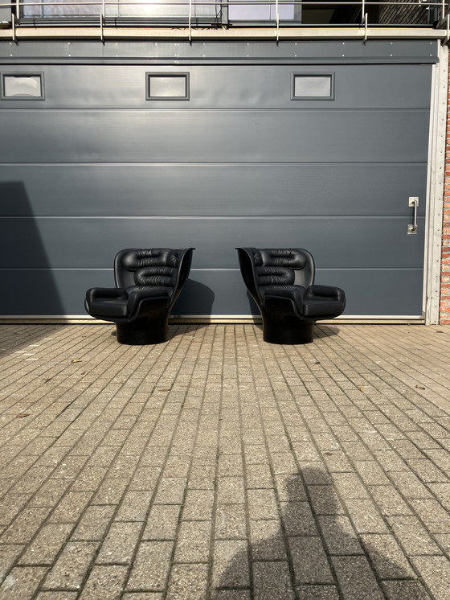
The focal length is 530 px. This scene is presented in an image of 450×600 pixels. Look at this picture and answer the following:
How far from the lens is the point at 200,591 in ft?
5.41

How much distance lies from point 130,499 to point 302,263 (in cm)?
472

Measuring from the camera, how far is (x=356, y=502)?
2217mm

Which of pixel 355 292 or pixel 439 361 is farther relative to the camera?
pixel 355 292

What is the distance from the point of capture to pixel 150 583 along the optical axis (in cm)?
168

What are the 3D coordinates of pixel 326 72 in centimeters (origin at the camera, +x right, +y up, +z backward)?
(135, 302, -704)

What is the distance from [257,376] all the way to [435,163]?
14.4 feet

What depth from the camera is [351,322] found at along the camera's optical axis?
7238mm

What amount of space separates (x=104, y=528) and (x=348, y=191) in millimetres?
6029

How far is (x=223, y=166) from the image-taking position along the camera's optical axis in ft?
23.5

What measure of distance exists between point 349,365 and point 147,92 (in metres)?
4.62

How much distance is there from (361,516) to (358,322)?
17.4ft

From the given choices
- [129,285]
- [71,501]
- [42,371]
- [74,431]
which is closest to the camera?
[71,501]

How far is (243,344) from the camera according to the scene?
5867 millimetres

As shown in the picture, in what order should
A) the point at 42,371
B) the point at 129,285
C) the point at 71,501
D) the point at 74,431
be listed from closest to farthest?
the point at 71,501 < the point at 74,431 < the point at 42,371 < the point at 129,285

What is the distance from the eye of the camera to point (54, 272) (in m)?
7.21

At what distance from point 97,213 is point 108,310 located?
227 centimetres

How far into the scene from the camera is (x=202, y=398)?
378 centimetres

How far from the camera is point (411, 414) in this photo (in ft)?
11.1

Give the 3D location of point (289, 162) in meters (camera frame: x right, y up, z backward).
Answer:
(0.88, 1.87, -7.16)

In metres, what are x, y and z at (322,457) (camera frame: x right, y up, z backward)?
(0.50, -0.80, -2.69)

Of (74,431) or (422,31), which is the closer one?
(74,431)

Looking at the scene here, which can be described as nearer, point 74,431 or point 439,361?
point 74,431
